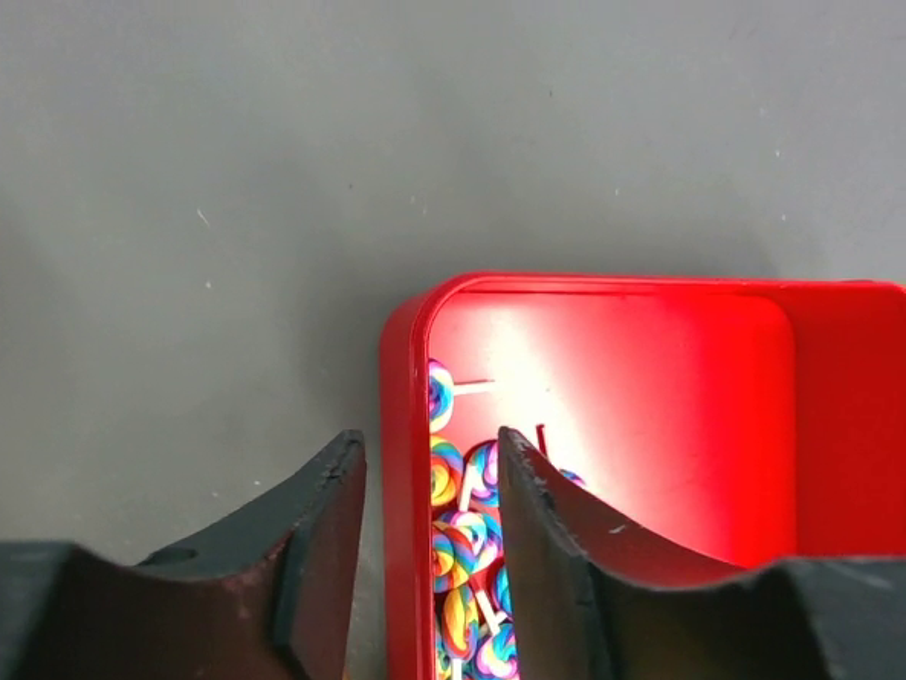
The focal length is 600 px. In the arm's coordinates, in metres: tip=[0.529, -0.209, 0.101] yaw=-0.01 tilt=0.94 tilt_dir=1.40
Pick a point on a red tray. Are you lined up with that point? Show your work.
Red tray: at (731, 411)
Spot straight below the gripper: (416, 439)
Gap right in the image ≈ 0.146 m
Gap up in the image ≈ 0.005 m
Image right, in the arm's axes = (cos(yaw), sin(yaw)) = (cos(-0.01), sin(-0.01)) = (1.000, -0.010)
Image up, in the arm's axes = (-sin(yaw), cos(yaw)) = (0.010, 1.000)
Move = gap right × image right + gap up × image up = 0.146 × (1.000, -0.010) + 0.005 × (0.010, 1.000) = (0.146, 0.004) m
Goal = tip + move = (0.529, -0.209) + (0.146, 0.004) = (0.675, -0.205) m
Length of the move = √(0.146² + 0.004²) = 0.146 m
Lined up (within 0.02 m)? 0.146 ≥ 0.02, so no
